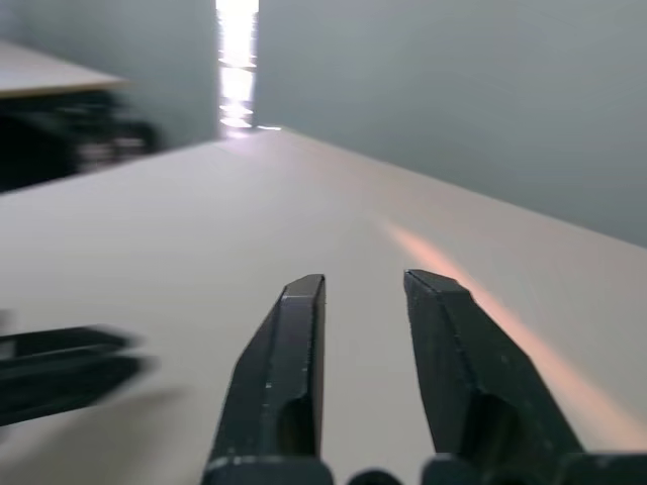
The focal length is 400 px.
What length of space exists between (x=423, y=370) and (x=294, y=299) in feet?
0.10

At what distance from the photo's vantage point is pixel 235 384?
64 mm

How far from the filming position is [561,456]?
5.3cm

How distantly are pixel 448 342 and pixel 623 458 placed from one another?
28mm

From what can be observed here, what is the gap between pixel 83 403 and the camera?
0.20 m

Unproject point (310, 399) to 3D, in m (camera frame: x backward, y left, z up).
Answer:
(-0.062, 0.001, -0.025)

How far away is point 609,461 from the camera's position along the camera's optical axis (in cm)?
5.1

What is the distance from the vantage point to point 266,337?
0.236ft

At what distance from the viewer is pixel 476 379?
0.06 m

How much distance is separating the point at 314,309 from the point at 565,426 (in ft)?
0.15

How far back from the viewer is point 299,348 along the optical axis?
0.07 meters

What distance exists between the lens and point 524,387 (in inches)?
2.52

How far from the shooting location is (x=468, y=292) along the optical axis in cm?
8.2

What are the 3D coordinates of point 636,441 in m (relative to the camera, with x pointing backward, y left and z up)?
(-0.299, -0.242, -0.151)

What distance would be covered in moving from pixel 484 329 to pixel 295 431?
3.7cm

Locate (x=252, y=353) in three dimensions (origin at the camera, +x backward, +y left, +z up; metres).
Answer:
(-0.069, 0.011, -0.019)

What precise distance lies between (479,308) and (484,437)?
2.3 centimetres
